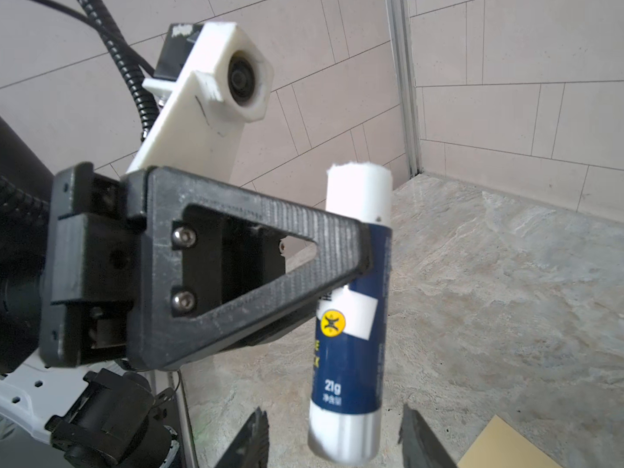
Which is nearer in depth, the glue stick seen at (x=351, y=323) or the spot at pixel (x=474, y=50)? Answer in JSON. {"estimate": "glue stick seen at (x=351, y=323)"}
Tell me which of the spot at pixel (x=24, y=246) and the spot at pixel (x=9, y=87) sits nearer to the lens. Answer in JSON. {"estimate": "spot at pixel (x=24, y=246)"}
Quick one: depth of the spot at pixel (x=590, y=36)? Measure in millimeters. Answer in JSON. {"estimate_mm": 427}
Depth of the spot at pixel (x=123, y=135) from the viewer? Measure in millimeters. Answer in JSON. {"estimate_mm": 549}
i need the depth for the spot at pixel (x=422, y=97)
Measure in millimeters. Answer in JSON. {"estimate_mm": 740}
depth of the spot at pixel (x=378, y=428)
Measure in millimeters. Answer in JSON. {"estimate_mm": 90}
